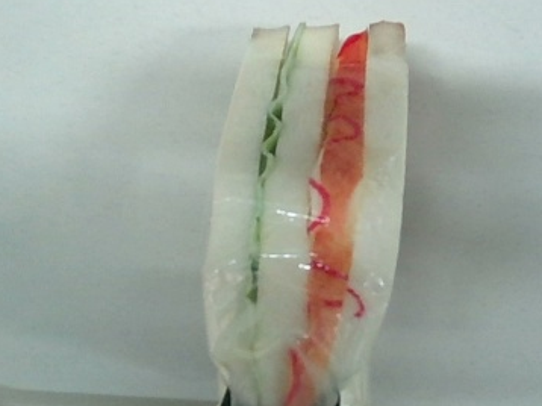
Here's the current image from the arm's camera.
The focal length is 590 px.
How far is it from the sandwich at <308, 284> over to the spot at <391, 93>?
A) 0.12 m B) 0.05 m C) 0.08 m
B) 0.05 m
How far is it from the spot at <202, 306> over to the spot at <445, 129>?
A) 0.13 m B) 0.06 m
A) 0.13 m
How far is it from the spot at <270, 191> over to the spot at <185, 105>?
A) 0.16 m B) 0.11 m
B) 0.11 m
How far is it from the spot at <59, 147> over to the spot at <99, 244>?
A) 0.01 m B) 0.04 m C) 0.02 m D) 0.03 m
B) 0.04 m
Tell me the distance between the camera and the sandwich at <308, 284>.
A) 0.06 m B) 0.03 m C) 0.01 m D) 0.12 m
D) 0.12 m
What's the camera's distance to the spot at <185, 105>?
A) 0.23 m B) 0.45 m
A) 0.23 m
